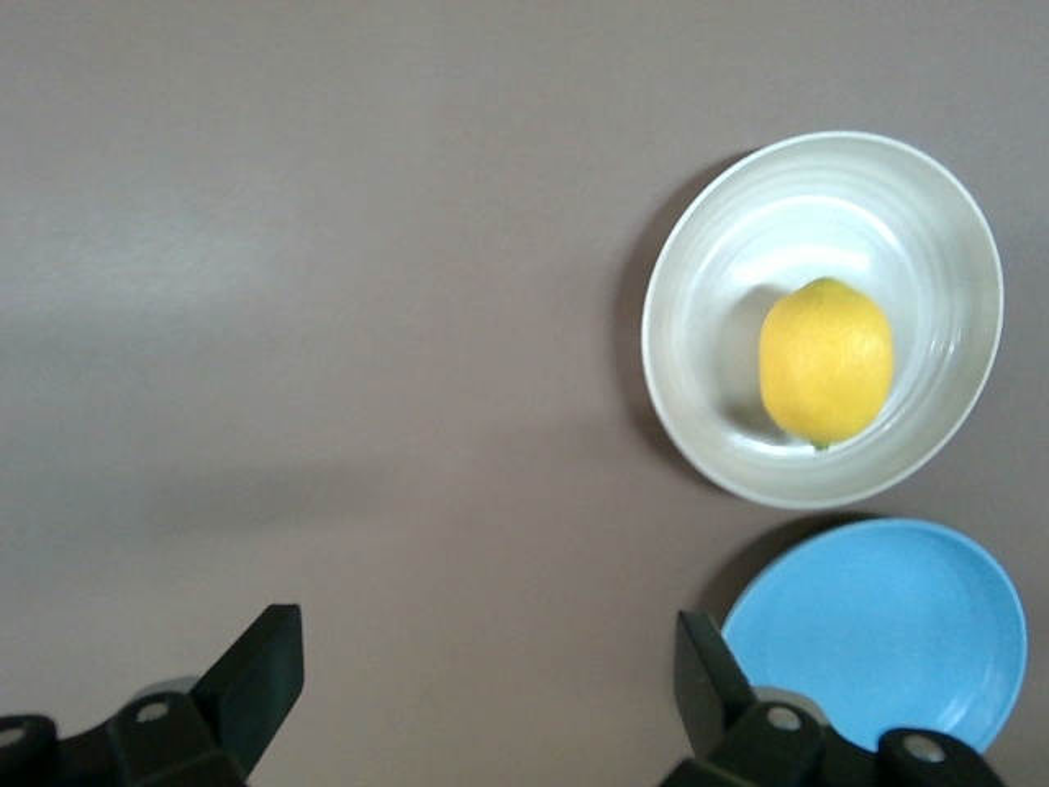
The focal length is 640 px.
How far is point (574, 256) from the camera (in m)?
0.34
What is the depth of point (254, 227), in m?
0.33
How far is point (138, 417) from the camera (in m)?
0.34
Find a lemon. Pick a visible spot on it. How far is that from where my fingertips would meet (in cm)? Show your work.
Where the fingertips would meet: at (489, 640), depth ≈ 16.4 cm
Lemon: at (825, 353), depth ≈ 30.0 cm
Ahead = object depth − fingertip depth = 30.0 − 16.4 = 13.6 cm
Right of the fingertips ≈ 15.0 cm
Down from the fingertips ≈ -8.5 cm
Distance = √(ahead² + right² + down²) = √(13.6² + 15.0² + (-8.5)²) = 22.0 cm
